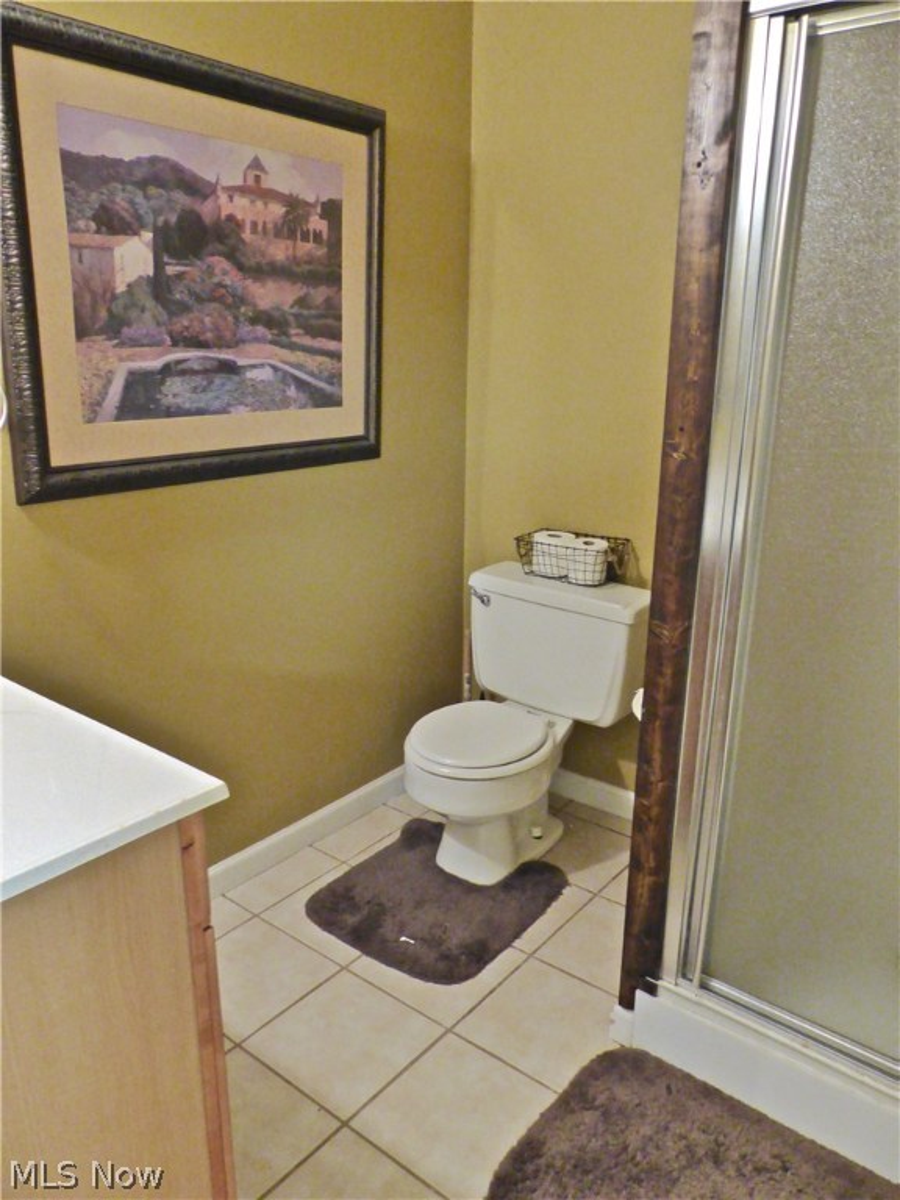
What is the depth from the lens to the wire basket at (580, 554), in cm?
251.2
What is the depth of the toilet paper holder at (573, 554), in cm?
251.2
